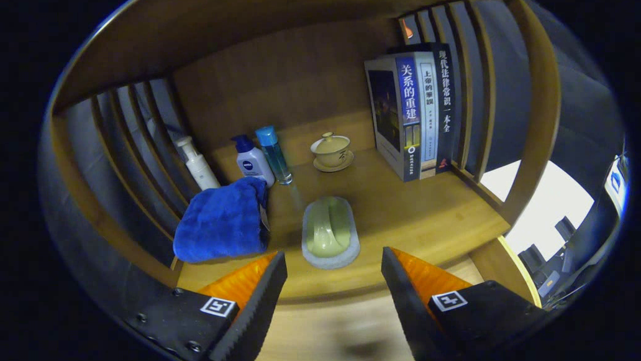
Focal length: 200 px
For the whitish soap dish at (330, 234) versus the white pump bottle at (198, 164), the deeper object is the white pump bottle.
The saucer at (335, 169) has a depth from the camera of 43.2cm.
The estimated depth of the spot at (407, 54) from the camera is 21.9cm.
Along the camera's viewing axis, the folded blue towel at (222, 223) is 28.5cm out.
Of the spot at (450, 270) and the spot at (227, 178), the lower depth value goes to the spot at (450, 270).
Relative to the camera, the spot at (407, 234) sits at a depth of 26.1cm.
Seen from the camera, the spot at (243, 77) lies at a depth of 37.2cm.
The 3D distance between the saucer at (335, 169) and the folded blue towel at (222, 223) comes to 25.8cm.
